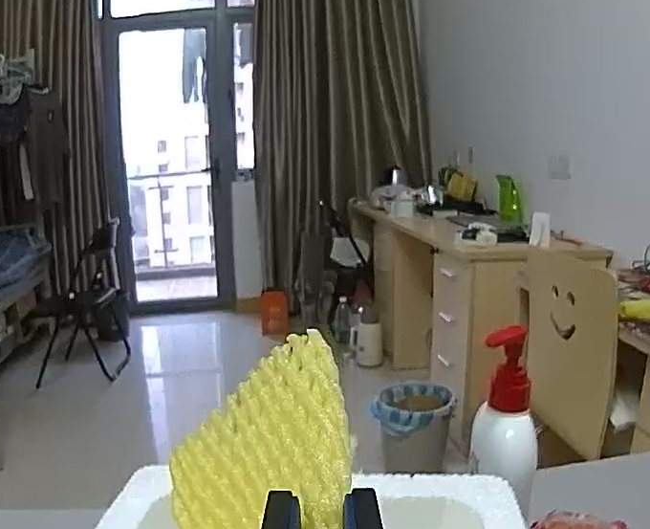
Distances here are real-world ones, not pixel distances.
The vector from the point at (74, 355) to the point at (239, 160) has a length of 165 cm.
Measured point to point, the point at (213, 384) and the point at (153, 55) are 233 cm apart.
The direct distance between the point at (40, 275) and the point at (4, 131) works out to 105 cm.
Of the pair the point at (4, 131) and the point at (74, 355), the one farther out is the point at (74, 355).
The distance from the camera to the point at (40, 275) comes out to 329 cm.
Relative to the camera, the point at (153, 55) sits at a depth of 371 cm.
